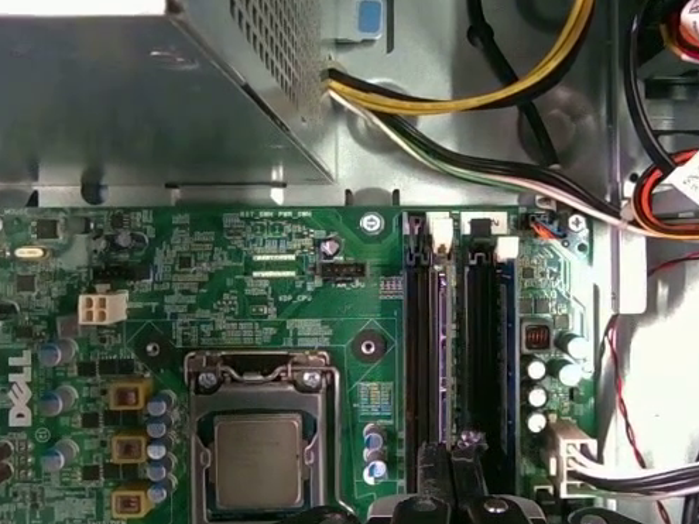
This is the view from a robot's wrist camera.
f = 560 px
Find the power supply and give the pixel.
<134, 58>

green motherboard visible? (Y/N)
Y

In this picture, how far from the camera is the processor socket, in inches? No need to be exact.
around 7 inches

